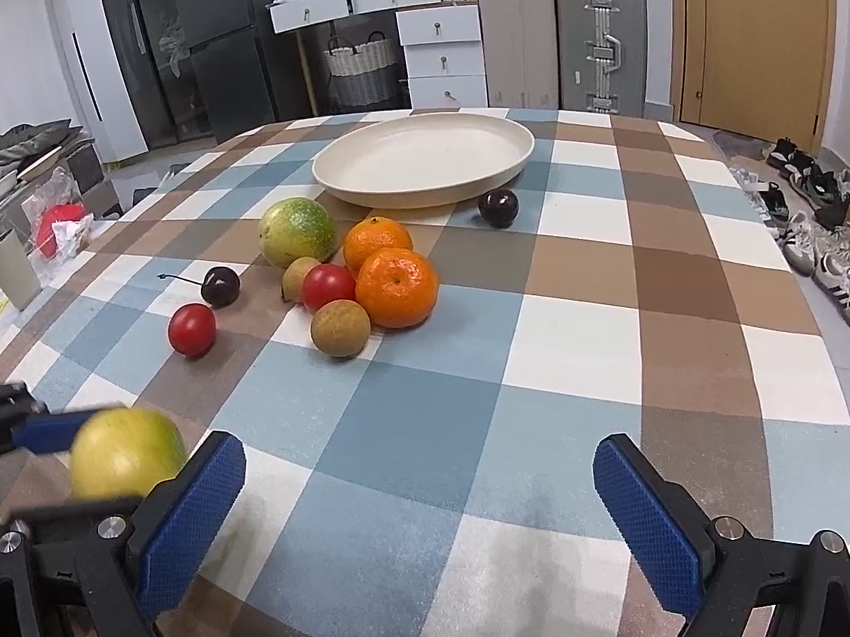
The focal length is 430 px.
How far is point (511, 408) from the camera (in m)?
0.18
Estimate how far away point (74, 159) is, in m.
1.27
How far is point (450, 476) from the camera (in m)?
0.16
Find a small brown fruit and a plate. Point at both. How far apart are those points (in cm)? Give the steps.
Small brown fruit: pixel (342, 326), depth ≈ 19.7 cm
Plate: pixel (442, 157), depth ≈ 38.2 cm
Gap across the image ≈ 16.6 cm
Depth gap = 38.2 - 19.7 = 18.5 cm
Total distance = √(gap across the image² + depth gap²) = √(16.6² + 18.5²) = 24.9 cm
